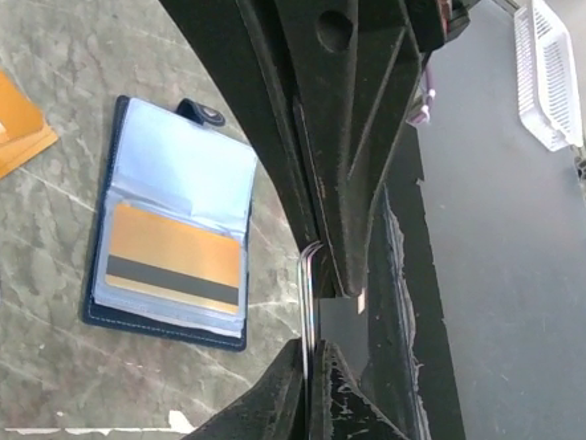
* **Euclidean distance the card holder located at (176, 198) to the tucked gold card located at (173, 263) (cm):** 5
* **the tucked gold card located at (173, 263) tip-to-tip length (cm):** 8
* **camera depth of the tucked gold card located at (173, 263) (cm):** 35
